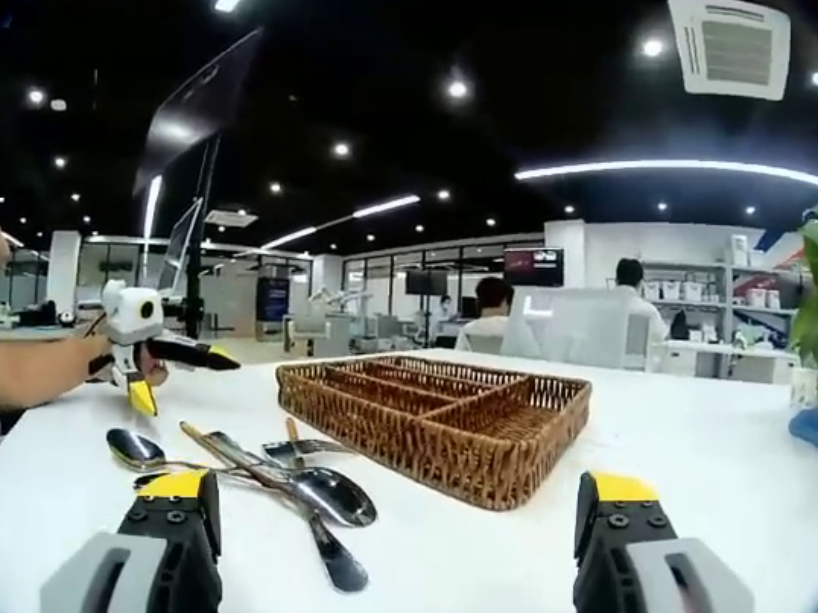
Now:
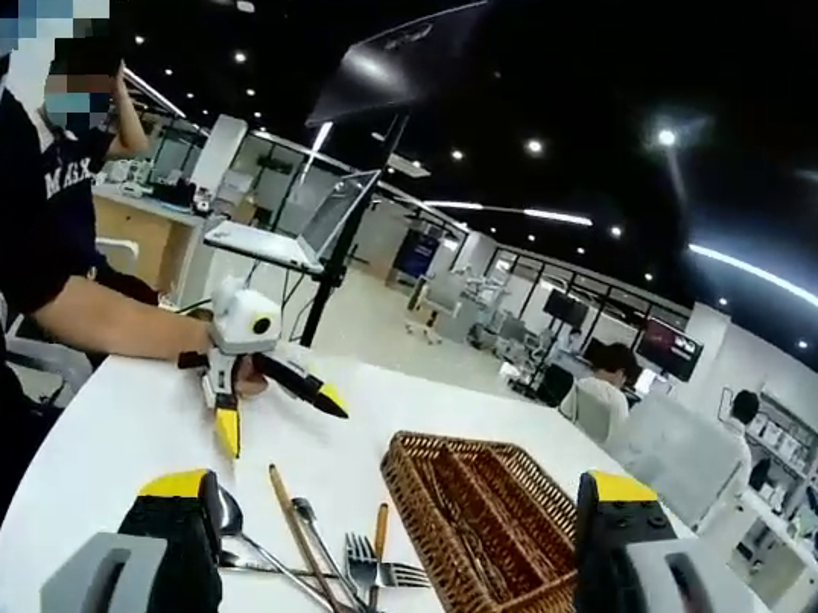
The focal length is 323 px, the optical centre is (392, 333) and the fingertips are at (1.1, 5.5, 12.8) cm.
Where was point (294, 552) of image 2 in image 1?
[216, 461]
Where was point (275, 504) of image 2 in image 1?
[191, 441]
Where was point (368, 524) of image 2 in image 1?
[280, 434]
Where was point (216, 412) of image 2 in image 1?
[130, 387]
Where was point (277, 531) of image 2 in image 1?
[197, 454]
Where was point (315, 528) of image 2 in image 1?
[231, 443]
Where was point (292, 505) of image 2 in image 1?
[206, 437]
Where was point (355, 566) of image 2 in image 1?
[274, 452]
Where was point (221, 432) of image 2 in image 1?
[136, 399]
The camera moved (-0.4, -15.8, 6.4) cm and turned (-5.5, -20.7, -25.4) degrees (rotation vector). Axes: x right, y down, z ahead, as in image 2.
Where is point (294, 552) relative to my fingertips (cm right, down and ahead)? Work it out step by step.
Match in image 1: (216, 461)
Lens distortion: too large to triangulate
Depth by eye ≈ 22.8 cm
Right of the camera ≈ -8.8 cm
Down from the camera ≈ 19.6 cm
Offset = (right, down, depth) - fingertips = (-8.8, 19.6, 22.8) - (1.1, 5.5, 12.8) = (-9.9, 14.1, 10.0) cm
Between the fingers? no
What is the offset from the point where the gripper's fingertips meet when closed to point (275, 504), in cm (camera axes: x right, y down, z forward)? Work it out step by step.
Match in image 1: (191, 441)
Lens distortion: too large to triangulate
Depth by eye ≈ 27.2 cm
Right of the camera ≈ -11.6 cm
Down from the camera ≈ 17.0 cm
Offset = (right, down, depth) - fingertips = (-11.6, 17.0, 27.2) - (1.1, 5.5, 12.8) = (-12.7, 11.5, 14.4) cm
Between the fingers? no
